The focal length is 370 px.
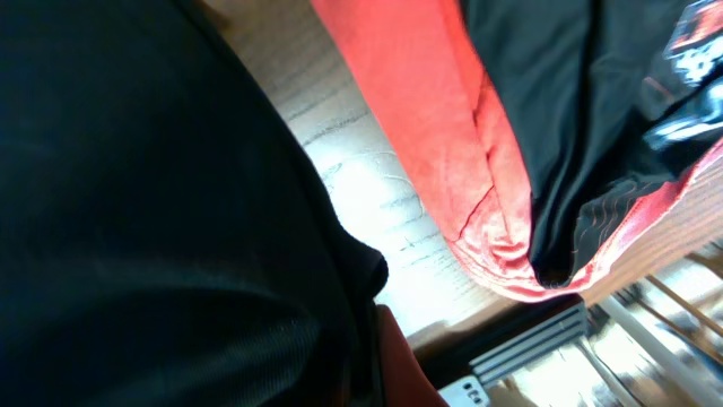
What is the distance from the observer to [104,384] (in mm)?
165

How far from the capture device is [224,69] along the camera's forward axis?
0.138 meters

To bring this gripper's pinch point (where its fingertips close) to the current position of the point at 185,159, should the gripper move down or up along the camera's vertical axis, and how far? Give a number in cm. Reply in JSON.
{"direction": "up", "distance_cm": 5.2}

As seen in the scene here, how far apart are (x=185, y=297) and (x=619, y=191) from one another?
0.737ft

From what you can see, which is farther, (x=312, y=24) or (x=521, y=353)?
(x=521, y=353)

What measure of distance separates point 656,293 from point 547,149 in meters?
1.629

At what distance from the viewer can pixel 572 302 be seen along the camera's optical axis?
0.285 m

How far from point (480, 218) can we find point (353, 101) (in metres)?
0.106

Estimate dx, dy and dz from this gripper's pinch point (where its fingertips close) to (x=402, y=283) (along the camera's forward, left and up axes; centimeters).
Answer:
(14.5, -2.9, -1.8)

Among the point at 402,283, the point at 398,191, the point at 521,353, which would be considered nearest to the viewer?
the point at 398,191

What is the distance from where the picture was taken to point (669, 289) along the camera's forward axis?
4.486 ft

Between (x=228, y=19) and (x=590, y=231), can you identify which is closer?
(x=228, y=19)

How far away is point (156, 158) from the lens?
148 millimetres

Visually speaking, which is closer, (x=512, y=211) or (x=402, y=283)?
(x=512, y=211)

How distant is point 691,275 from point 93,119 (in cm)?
179.5

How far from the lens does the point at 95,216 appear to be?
0.494ft

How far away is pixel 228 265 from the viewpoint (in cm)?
15.9

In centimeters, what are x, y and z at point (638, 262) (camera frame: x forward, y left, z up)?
(30.2, -23.3, -5.1)

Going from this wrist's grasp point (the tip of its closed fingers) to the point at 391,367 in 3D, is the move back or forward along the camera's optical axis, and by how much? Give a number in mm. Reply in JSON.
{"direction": "back", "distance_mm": 32}

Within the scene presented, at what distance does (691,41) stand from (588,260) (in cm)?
12.3

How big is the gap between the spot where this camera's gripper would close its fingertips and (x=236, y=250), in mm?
83

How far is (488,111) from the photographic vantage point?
17.3cm

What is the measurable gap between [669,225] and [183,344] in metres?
0.344

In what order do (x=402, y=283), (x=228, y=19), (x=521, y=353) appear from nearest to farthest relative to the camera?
(x=228, y=19) < (x=402, y=283) < (x=521, y=353)

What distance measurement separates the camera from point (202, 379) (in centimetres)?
16.2

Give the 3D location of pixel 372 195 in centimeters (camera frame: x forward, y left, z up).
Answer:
(19.4, -0.7, 0.4)

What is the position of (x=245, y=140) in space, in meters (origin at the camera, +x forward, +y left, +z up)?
(0.149, 0.046, 0.025)
